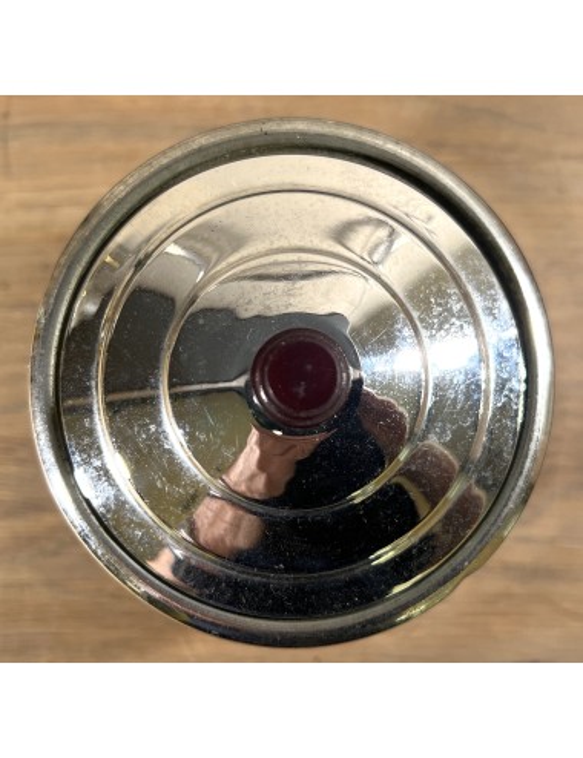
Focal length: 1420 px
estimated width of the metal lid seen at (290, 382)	13.0cm
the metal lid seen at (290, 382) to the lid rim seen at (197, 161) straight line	6.0cm
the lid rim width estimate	13.0cm
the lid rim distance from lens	35.5cm
